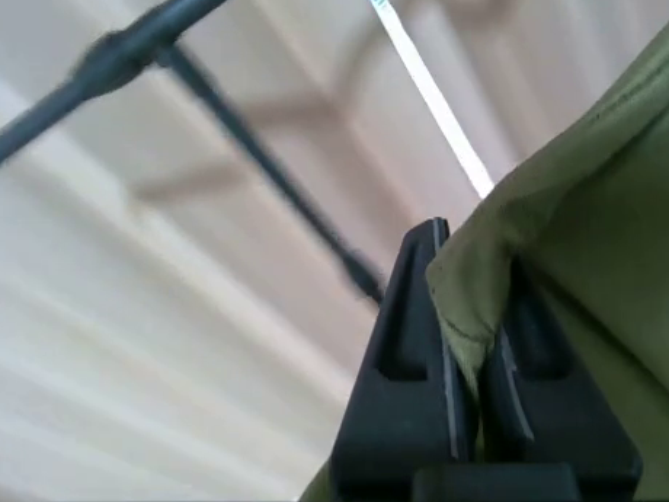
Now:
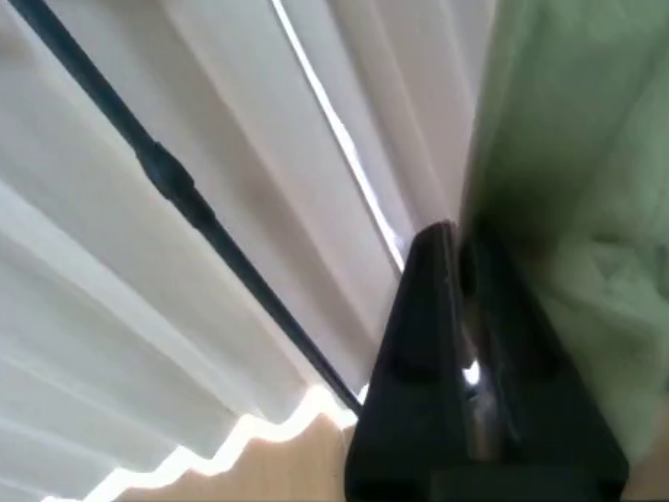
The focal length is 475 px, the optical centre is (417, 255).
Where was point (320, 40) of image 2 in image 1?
[479, 129]
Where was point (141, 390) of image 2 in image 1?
[322, 438]
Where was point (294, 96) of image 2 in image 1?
[454, 180]
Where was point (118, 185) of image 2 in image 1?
[307, 270]
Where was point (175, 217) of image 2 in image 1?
[351, 292]
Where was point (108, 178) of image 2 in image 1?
[300, 265]
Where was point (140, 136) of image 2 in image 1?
[340, 247]
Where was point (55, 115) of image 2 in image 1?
[262, 221]
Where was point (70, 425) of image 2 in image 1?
[267, 467]
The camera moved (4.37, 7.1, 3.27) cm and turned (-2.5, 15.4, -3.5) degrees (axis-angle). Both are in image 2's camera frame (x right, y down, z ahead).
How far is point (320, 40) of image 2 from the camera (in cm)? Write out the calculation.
Same point in image 1: (479, 129)
Lens distortion: small
Without the rotation = (479, 129) rotated by (2.5, -15.4, 3.5) degrees = (359, 107)
Parallax in y = 107 - 40 = 67 px
Pixels from centre = 107 - 255 = -148 px
Depth = (focal length * move down - pixels from centre * move ahead) / parallax = (475 * 7.1 - (-148) * 3.27) / 67 = (3372.5 - (-483.96)) / 67 = 3856.46 / 67 = 57.6 cm
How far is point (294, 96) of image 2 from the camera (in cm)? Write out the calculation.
Same point in image 1: (454, 180)
Lens distortion: small
Without the rotation = (454, 180) rotated by (2.5, -15.4, 3.5) degrees = (330, 156)
Parallax in y = 156 - 96 = 60 px
Pixels from centre = 156 - 255 = -99 px
Depth = (focal length * move down - pixels from centre * move ahead) / parallax = (475 * 7.1 - (-99) * 3.27) / 60 = (3372.5 - (-323.73)) / 60 = 3696.23 / 60 = 61.6 cm
